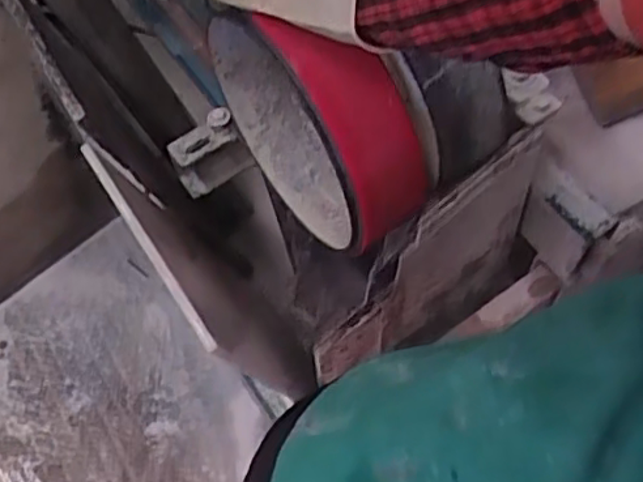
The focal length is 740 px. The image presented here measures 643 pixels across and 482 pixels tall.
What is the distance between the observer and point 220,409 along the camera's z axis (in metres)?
1.258

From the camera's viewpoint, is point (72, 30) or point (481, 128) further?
point (72, 30)

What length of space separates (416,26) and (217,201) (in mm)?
757

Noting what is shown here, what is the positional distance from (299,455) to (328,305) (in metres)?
0.563

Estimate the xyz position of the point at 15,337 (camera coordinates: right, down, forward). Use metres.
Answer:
(-0.555, 0.175, 1.318)

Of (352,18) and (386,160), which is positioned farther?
(386,160)

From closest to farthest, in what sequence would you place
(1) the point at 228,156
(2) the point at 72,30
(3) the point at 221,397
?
(1) the point at 228,156, (2) the point at 72,30, (3) the point at 221,397

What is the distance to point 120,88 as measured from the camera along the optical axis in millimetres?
1160

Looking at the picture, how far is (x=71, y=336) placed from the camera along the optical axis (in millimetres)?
1311

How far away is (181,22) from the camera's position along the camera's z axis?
100.8 cm

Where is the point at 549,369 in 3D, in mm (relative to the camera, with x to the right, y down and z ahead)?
(148, 83, 484)

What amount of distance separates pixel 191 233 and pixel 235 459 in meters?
0.381

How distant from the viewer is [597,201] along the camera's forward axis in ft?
2.782

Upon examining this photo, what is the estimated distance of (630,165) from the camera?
949 millimetres

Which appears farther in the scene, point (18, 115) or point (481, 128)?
point (18, 115)

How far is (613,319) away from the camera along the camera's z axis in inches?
19.63

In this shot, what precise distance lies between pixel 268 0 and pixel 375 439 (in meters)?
0.350

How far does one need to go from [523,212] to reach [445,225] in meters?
0.190

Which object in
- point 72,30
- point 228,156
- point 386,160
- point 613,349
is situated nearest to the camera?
point 613,349

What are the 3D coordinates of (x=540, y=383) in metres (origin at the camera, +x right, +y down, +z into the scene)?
(0.140, 0.091, 0.477)

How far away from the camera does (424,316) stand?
921 mm

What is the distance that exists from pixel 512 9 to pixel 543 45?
0.084 feet

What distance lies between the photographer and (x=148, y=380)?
4.211 feet
